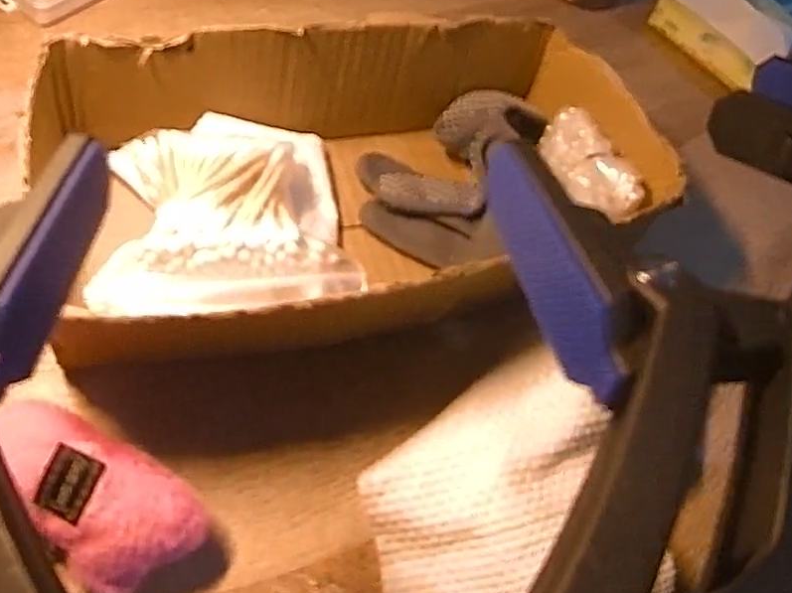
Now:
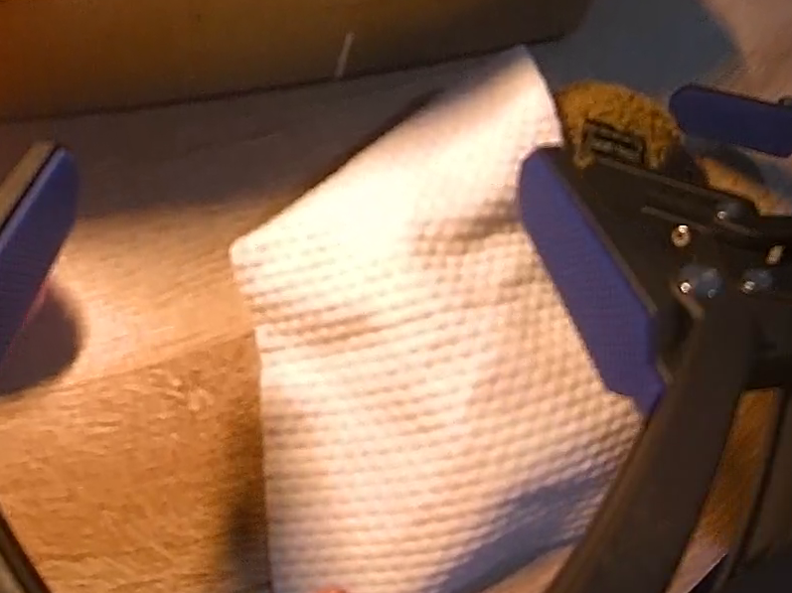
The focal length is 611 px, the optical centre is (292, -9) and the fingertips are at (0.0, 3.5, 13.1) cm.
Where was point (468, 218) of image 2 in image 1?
[549, 453]
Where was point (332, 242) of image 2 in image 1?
[444, 477]
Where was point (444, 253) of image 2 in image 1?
[531, 480]
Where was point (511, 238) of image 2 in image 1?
[576, 462]
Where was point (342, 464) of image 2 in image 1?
out of view
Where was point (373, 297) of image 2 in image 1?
[478, 516]
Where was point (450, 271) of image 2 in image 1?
[536, 493]
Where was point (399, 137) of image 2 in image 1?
[490, 388]
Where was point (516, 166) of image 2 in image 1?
[584, 409]
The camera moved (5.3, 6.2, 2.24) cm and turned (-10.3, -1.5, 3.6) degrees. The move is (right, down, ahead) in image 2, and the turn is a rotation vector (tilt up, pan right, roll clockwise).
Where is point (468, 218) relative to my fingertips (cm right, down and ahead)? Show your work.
Same point in image 1: (549, 453)
Lens distortion: too large to triangulate
Estimated depth ≈ 14.9 cm
Right of the camera ≈ 4.7 cm
Down from the camera ≈ 6.0 cm
From the fingertips = (right, down, depth) - fingertips = (4.7, 6.0, 14.9) - (0.0, 3.5, 13.1) = (4.7, 2.5, 1.8) cm
Between the fingers? no
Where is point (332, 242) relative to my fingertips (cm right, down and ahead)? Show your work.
Same point in image 1: (444, 477)
Lens distortion: too large to triangulate
Estimated depth ≈ 15.2 cm
Right of the camera ≈ 1.1 cm
Down from the camera ≈ 6.7 cm
From the fingertips = (right, down, depth) - fingertips = (1.1, 6.7, 15.2) - (0.0, 3.5, 13.1) = (1.1, 3.2, 2.1) cm
Between the fingers? no
